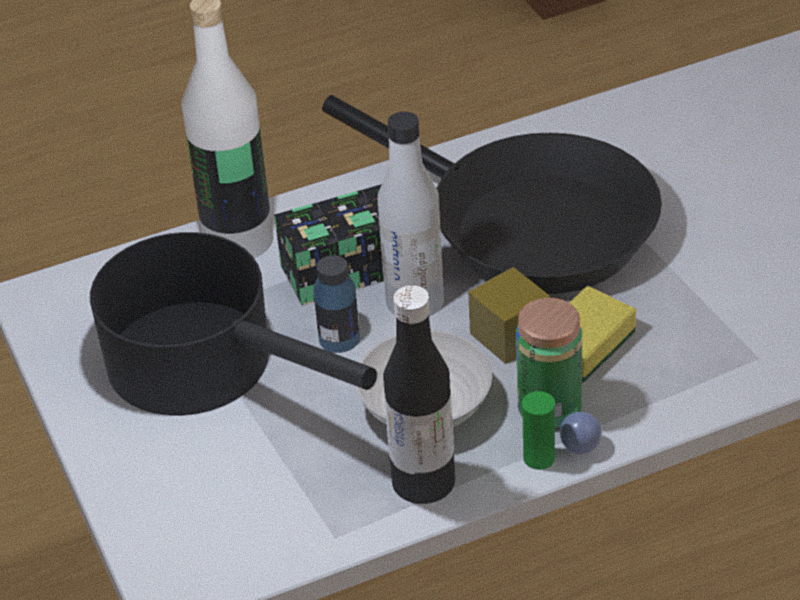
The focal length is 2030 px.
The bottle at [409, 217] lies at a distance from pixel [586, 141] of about 0.3 m.
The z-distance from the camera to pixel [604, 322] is 2.0 m.
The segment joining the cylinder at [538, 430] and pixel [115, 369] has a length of 0.4 m.
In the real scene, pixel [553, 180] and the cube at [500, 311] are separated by 0.3 m, point to point.
